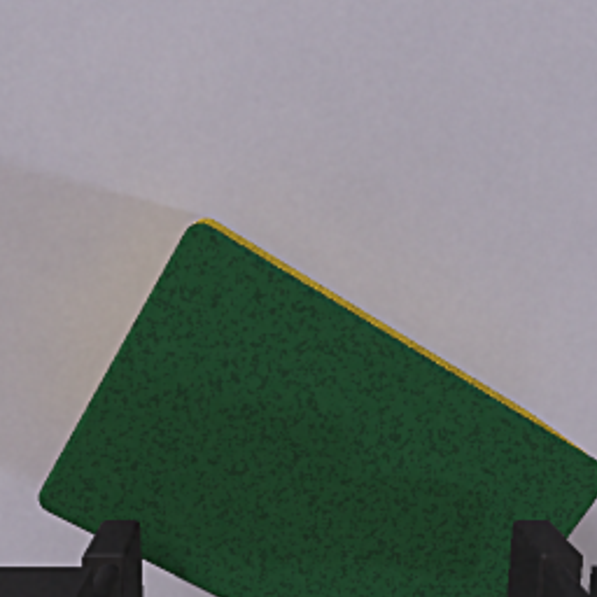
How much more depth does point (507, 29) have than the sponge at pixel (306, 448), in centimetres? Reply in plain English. Estimated 3.3 cm.
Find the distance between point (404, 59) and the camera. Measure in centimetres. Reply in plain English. I'd estimate 16.1 cm.
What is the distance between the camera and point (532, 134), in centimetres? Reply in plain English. It's about 16.5 cm away.
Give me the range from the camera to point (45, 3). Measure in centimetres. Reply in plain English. About 15.4 cm.
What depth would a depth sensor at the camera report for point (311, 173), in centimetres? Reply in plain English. Maybe 16.2 cm.
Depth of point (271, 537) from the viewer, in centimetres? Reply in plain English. 13.0 cm from the camera.
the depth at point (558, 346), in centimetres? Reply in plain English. Around 17.1 cm.
